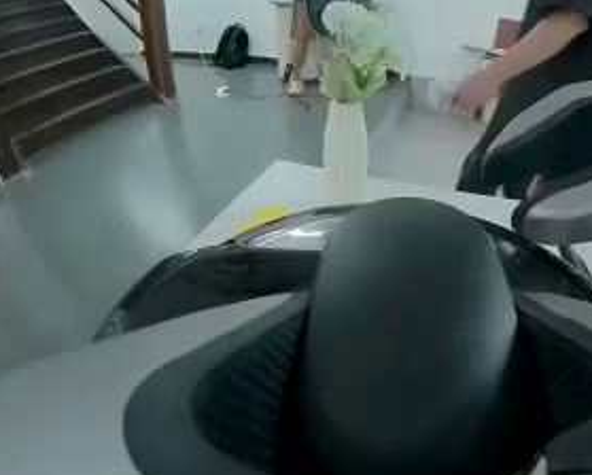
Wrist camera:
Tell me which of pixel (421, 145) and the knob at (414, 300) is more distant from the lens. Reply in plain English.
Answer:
Ranking pixel (421, 145) and the knob at (414, 300) by depth, the farther comes out as pixel (421, 145).
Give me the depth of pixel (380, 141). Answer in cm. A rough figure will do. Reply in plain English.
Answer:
Pixel (380, 141) is at a depth of 209 centimetres.
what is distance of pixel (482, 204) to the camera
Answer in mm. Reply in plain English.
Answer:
Pixel (482, 204) sits 558 millimetres from the camera.
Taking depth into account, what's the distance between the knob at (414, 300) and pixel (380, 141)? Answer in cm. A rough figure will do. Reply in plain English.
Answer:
The segment joining the knob at (414, 300) and pixel (380, 141) has a length of 217 centimetres.
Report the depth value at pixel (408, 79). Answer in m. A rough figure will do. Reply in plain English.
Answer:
Relative to the camera, pixel (408, 79) sits at a depth of 2.70 metres.
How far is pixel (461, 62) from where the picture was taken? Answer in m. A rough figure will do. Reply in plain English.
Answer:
Looking through the camera, pixel (461, 62) is about 2.37 metres away.
